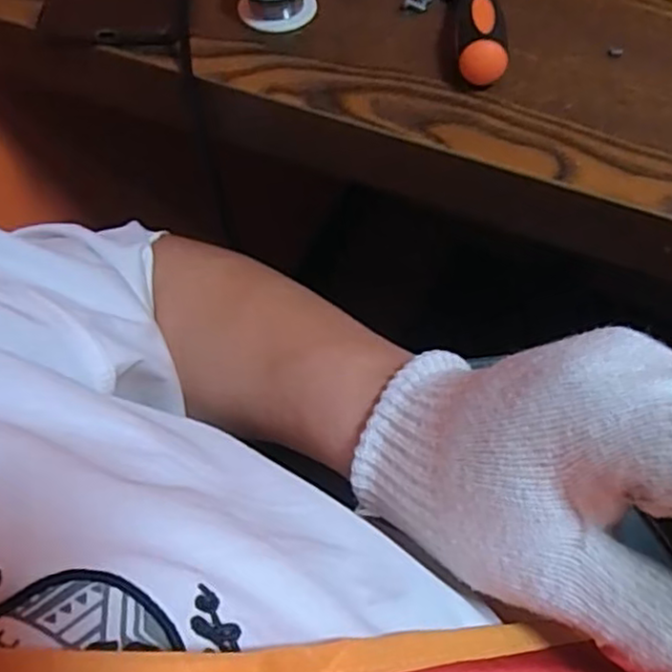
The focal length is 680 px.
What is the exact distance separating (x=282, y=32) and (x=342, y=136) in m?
0.080

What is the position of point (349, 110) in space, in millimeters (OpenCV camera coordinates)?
(8, -112, 338)

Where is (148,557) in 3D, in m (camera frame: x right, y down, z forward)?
(-0.045, 0.054, 0.171)

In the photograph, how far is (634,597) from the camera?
0.174m

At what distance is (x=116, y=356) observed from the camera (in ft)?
0.882

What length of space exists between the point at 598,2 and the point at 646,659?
0.351 metres

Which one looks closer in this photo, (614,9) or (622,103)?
(622,103)

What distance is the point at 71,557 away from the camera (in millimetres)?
162

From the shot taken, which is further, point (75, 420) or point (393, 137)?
point (393, 137)

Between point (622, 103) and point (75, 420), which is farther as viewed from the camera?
point (622, 103)

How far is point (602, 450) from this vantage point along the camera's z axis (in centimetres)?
16.0

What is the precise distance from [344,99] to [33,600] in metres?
0.267

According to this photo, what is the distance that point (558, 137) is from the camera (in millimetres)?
318

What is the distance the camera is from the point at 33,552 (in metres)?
0.163

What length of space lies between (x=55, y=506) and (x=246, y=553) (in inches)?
1.93

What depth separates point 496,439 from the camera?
0.599ft

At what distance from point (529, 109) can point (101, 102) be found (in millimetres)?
254

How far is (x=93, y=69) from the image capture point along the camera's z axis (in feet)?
1.307

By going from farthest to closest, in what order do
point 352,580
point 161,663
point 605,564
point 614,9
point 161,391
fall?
point 614,9
point 161,391
point 352,580
point 605,564
point 161,663

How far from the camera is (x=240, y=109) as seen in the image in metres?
0.368

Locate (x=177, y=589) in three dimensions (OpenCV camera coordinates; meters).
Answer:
(-0.037, 0.060, 0.168)

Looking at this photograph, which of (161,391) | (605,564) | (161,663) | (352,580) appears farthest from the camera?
(161,391)

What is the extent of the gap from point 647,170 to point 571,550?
20.1 cm
